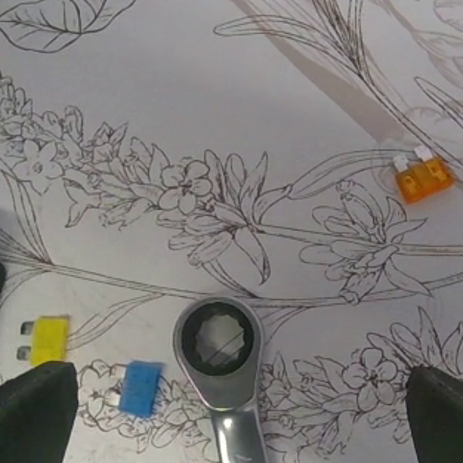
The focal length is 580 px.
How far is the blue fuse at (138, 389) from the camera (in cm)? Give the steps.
True span ≈ 1.9 cm
Edges: (134, 414), (144, 363)
Apparent span = √((144 − 134)² + (414 − 363)²) = 52 px
Distance from the camera = focal length × true span ÷ apparent span = 580 × 1.9 ÷ 52 = 21.2 cm
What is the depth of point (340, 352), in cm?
21.0
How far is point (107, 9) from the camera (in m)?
0.240
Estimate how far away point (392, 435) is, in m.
0.204
